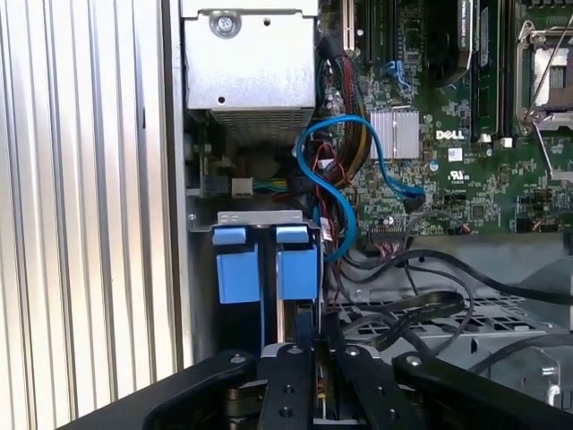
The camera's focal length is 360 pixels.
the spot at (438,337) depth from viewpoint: 0.254 meters
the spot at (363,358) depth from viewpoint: 0.109 meters
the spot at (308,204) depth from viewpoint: 0.277 meters
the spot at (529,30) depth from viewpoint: 0.321 meters
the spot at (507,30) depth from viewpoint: 0.313 meters
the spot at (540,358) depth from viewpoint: 0.202 meters
